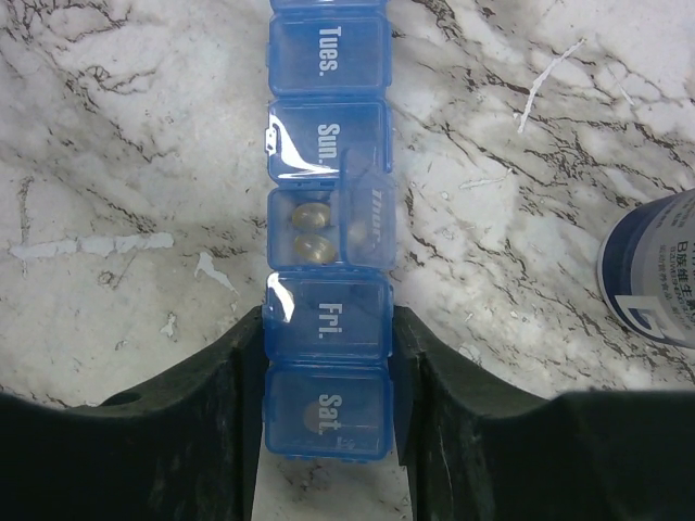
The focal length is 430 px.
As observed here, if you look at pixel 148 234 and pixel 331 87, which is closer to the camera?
pixel 331 87

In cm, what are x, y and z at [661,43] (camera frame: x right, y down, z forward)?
(11.5, -8.0, 15.5)

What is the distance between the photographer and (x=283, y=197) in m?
0.136

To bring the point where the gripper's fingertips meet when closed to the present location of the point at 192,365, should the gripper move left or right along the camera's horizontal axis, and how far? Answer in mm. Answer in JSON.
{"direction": "left", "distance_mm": 27}

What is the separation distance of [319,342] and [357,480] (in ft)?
0.188

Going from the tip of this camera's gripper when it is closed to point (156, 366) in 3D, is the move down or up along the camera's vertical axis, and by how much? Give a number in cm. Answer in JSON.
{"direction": "down", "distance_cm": 2.0}

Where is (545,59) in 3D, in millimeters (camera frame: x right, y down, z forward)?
(73, -75, 156)

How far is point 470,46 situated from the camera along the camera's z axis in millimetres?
158

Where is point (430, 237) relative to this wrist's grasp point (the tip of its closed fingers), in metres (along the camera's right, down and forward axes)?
(0.036, -0.027, 0.005)

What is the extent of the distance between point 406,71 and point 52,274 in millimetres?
153

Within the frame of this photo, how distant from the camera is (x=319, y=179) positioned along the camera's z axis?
13.3cm

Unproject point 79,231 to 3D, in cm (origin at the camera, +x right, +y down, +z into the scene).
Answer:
(-10.2, -1.2, 15.9)

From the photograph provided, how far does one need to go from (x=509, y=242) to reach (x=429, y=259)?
0.029m

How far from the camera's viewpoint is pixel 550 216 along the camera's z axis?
0.153 m

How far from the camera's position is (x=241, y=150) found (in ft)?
0.521

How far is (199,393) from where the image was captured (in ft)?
0.251

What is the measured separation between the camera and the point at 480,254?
153 millimetres

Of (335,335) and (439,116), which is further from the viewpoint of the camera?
(439,116)

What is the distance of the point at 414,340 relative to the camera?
108mm

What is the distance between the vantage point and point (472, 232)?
0.504 feet

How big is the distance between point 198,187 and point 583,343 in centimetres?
15.0

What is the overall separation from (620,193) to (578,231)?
21 mm

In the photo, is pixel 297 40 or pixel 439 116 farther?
pixel 439 116

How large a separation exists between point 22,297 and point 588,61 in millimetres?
228

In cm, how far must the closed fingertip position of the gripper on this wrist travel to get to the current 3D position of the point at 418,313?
3.2
